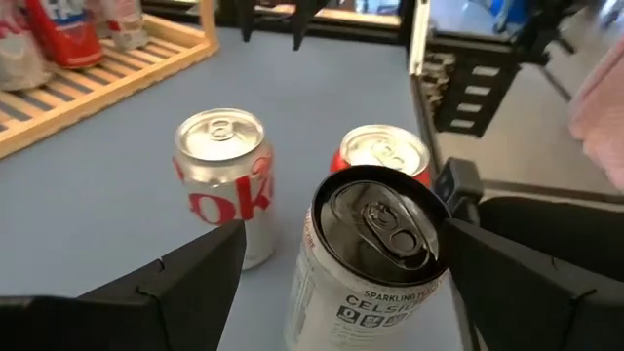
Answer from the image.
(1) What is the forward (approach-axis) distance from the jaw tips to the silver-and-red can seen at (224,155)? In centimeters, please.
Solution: 8.1 cm
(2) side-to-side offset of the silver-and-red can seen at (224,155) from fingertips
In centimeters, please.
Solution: left: 6.3 cm
